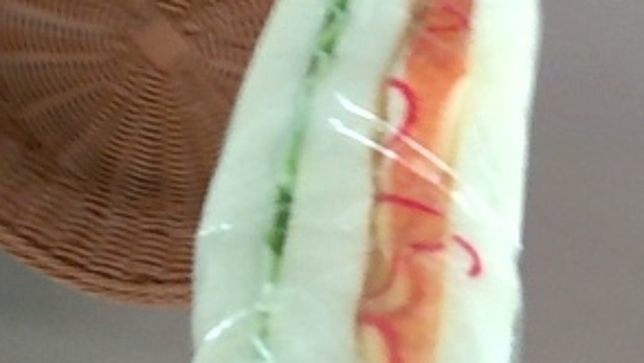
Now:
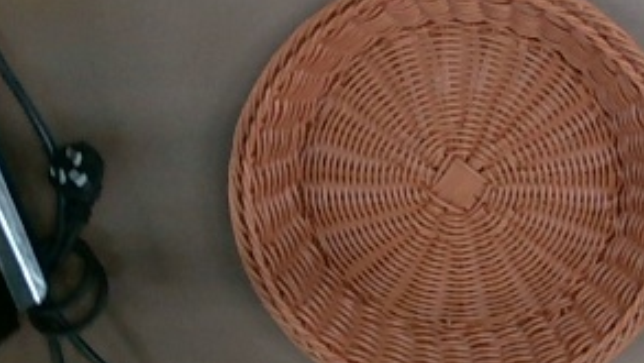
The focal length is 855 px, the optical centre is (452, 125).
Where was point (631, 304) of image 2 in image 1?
hidden
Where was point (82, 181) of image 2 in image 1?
out of view
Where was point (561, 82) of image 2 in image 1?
out of view
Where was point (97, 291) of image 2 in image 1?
out of view
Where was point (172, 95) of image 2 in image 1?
out of view
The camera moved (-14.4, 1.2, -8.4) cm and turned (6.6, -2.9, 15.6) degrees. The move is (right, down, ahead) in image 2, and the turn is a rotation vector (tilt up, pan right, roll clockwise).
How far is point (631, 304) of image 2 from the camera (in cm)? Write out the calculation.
Same point in image 1: hidden, so can't triangulate
Depth by eye ~ 55.4 cm
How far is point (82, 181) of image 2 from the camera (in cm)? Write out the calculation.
Same point in image 1: out of view, so can't triangulate
Depth by eye ~ 58.4 cm
